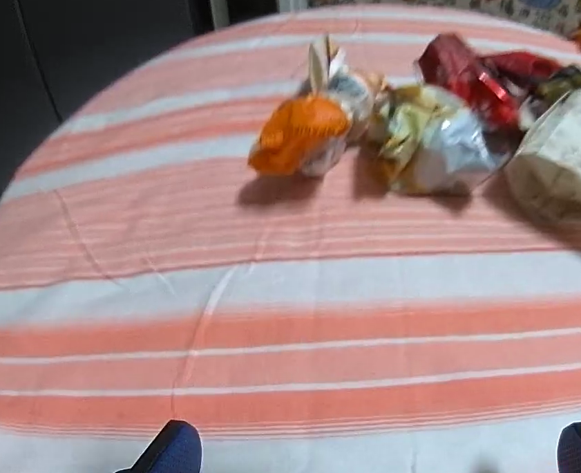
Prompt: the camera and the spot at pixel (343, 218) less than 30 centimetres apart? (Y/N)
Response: Y

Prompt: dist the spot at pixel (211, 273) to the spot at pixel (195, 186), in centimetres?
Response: 6.7 centimetres

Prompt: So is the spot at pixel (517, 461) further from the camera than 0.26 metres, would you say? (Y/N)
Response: N

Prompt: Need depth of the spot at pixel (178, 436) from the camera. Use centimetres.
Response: 9.8 centimetres

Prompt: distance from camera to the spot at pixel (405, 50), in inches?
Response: 14.0 inches

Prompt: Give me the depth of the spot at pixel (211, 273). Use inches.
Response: 7.6 inches

